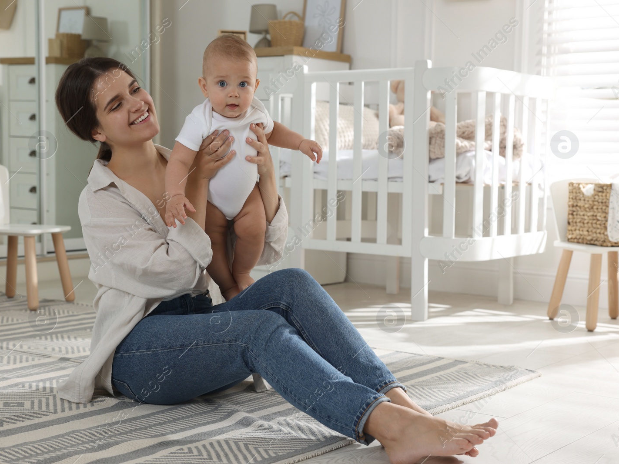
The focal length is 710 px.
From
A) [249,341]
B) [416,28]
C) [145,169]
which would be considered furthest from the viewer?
[416,28]

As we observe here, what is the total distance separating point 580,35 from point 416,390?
186 centimetres

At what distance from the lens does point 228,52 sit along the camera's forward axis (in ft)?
4.45

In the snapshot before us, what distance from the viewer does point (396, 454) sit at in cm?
102

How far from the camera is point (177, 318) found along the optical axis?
50.0 inches

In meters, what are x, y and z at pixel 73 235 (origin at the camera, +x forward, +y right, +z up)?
(3.66, -1.22, -0.02)

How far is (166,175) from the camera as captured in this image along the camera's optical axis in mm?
1335

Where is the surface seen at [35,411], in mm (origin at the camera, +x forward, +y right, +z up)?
(1343, -520, -341)

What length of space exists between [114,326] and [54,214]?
7.91 feet

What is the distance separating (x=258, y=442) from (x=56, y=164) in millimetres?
2702

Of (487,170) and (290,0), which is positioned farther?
(290,0)

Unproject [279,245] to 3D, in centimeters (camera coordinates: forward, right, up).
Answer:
(153, -7, -3)

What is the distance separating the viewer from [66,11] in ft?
11.6

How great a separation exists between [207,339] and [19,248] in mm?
2462

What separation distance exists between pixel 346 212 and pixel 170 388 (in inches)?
79.8

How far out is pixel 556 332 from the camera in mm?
2235

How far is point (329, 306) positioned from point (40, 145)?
8.55ft

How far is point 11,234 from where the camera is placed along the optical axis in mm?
2620

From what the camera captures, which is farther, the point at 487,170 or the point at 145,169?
the point at 487,170

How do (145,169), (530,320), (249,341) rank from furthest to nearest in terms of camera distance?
(530,320) > (145,169) > (249,341)

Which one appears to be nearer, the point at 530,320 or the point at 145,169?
the point at 145,169

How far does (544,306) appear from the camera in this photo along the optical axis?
2775mm

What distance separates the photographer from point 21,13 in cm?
332
